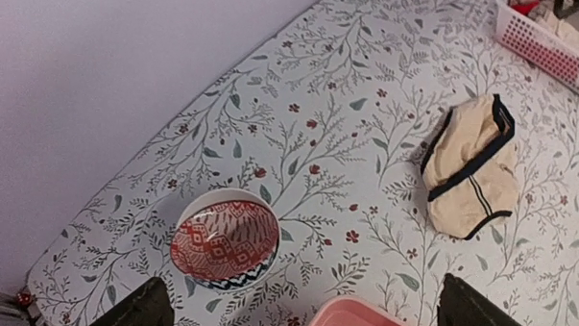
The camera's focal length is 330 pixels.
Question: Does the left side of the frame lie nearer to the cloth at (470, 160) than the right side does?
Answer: no

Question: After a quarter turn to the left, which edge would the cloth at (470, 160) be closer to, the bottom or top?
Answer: top

